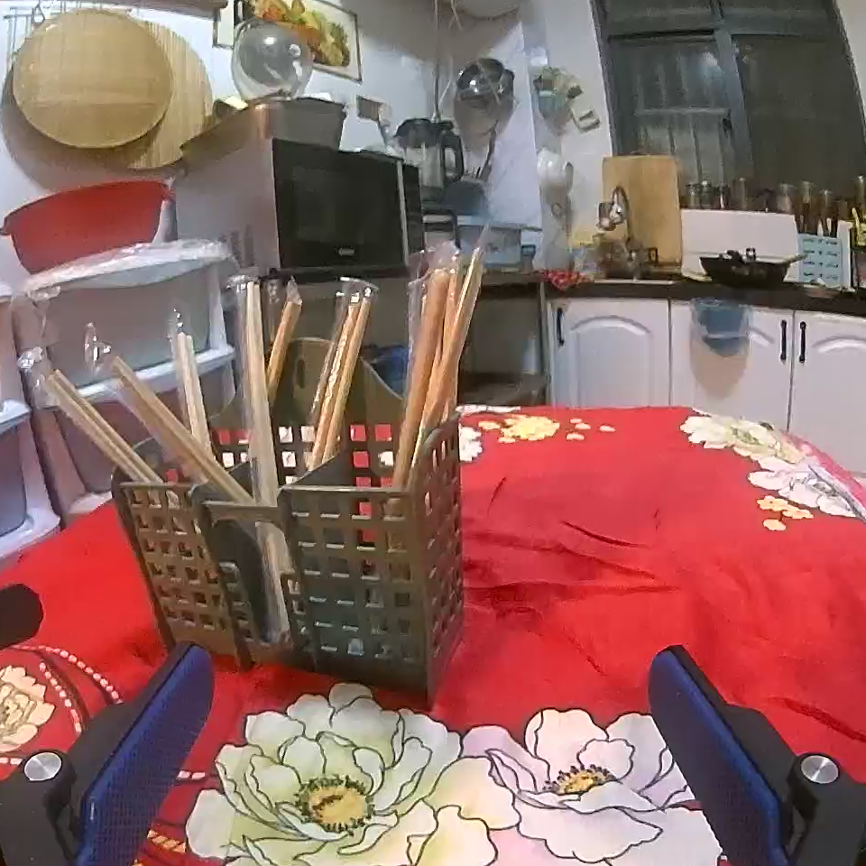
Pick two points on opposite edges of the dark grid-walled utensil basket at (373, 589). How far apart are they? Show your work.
True size ~ 17.1 cm
Opposite edges: (271, 661), (320, 340)
Size in the image = sqrt((320 - 271)**2 + (661 - 340)**2) = 325 px
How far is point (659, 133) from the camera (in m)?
1.891
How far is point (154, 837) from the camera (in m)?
0.171
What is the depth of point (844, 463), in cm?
141.0
